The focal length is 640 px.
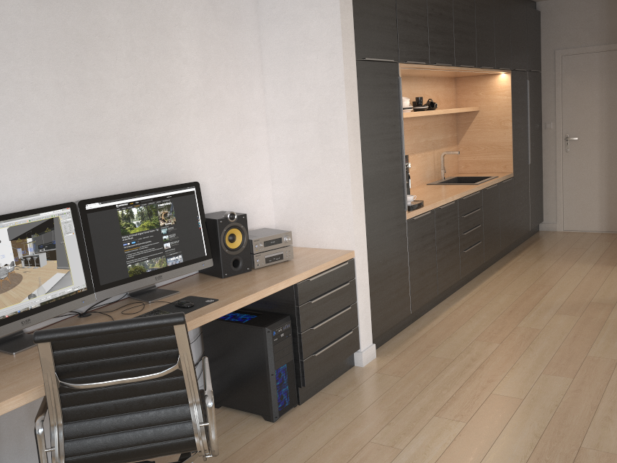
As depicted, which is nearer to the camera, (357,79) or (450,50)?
(357,79)

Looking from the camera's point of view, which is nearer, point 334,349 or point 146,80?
point 146,80

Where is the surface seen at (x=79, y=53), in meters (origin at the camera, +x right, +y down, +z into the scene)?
(-1.05, -0.82, 2.95)

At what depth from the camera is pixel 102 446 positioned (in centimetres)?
220

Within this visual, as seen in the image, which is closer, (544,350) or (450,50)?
(544,350)

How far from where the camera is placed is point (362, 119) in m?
3.95

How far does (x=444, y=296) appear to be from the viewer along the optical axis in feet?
17.4

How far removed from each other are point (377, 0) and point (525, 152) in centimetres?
360

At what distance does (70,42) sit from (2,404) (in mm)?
1636

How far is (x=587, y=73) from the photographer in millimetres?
7159

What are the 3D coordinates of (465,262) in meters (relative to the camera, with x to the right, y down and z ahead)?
(1.37, 0.27, 5.56)

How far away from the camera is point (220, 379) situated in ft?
11.7

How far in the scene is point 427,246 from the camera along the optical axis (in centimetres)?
484

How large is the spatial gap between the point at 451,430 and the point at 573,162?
5208 mm

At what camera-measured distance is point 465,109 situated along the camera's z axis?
20.9 feet

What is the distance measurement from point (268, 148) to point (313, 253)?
0.76 metres

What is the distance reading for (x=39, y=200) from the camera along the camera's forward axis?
9.23ft

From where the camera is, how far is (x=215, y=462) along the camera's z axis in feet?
10.0

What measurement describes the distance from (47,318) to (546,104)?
254 inches

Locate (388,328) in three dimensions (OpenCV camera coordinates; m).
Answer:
(0.54, 0.66, 4.35)

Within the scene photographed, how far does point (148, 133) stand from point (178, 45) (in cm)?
53

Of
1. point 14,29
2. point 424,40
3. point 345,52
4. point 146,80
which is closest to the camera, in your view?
point 14,29

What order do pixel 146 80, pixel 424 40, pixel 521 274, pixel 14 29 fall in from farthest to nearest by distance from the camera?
pixel 521 274, pixel 424 40, pixel 146 80, pixel 14 29
